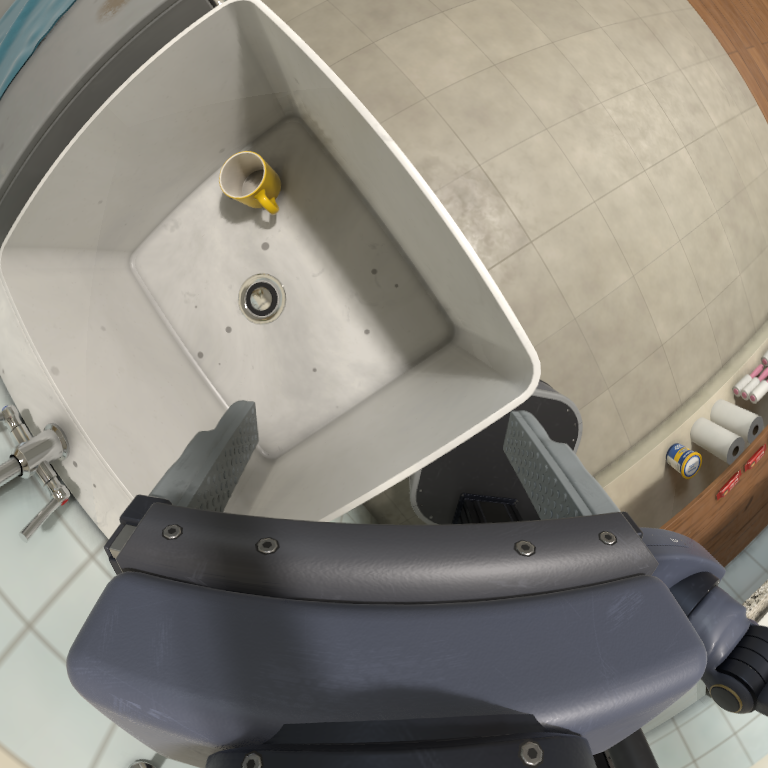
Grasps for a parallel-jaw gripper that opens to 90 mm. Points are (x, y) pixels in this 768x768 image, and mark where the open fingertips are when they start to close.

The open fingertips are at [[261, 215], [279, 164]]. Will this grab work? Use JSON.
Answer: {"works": true}

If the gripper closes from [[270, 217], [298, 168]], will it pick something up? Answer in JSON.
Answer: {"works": false, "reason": "slips"}

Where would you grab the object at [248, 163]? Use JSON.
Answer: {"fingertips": [[244, 207], [268, 157]]}

